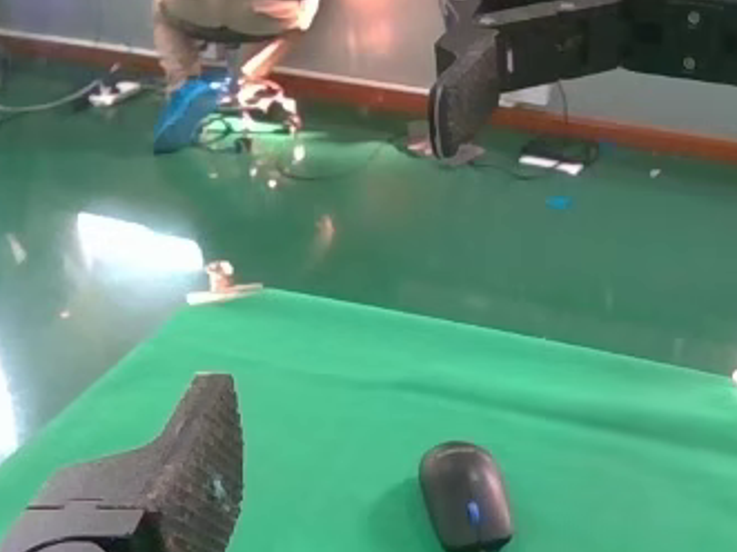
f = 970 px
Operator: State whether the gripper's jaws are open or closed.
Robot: The gripper's jaws are open.
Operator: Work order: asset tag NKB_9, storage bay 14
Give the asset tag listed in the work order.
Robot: NKB_9
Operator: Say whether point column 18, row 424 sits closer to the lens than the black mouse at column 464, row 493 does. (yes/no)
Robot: no
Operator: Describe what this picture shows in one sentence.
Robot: Two dark gripper fingers reach over a bright green surface with a computer mouse on it, while a person crouches near the wall on a shiny green floor in the background.
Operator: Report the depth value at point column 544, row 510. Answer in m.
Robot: 0.71 m
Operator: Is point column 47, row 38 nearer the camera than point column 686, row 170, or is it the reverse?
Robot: point column 686, row 170
